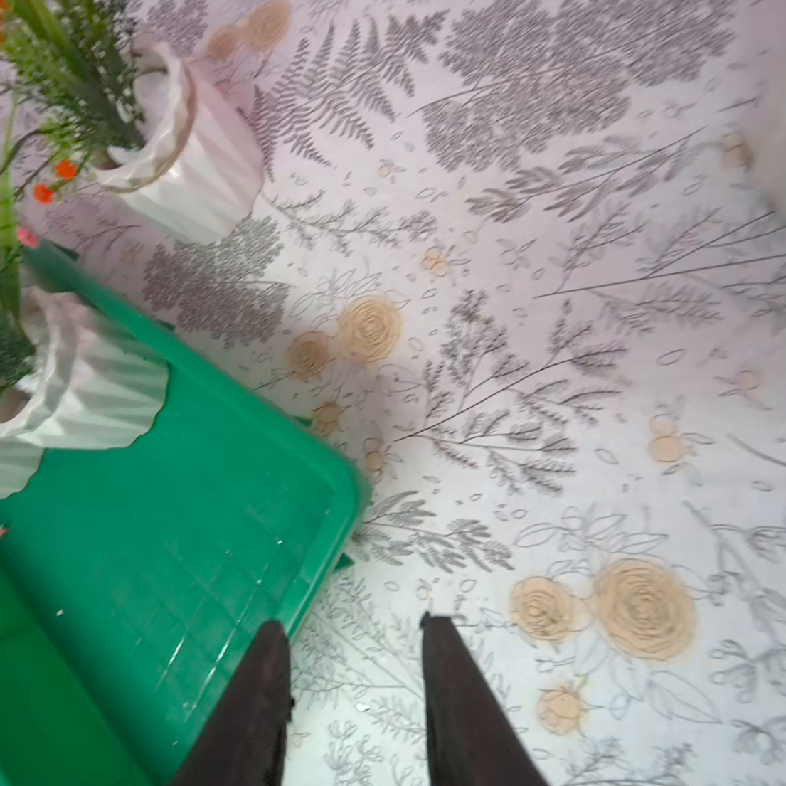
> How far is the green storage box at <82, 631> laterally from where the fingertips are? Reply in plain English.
Best guess: 18.7 cm left.
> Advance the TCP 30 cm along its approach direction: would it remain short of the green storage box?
No.
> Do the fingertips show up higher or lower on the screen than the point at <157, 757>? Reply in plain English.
The fingertips are higher in the photo.
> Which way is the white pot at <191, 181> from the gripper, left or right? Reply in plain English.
Left, as far as I can tell.
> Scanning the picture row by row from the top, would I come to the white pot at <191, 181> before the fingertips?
Yes.
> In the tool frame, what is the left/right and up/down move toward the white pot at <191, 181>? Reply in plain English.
Shift 9.8 cm left and 5.9 cm up.
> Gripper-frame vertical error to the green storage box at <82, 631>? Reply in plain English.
You'd move 20.4 cm down.
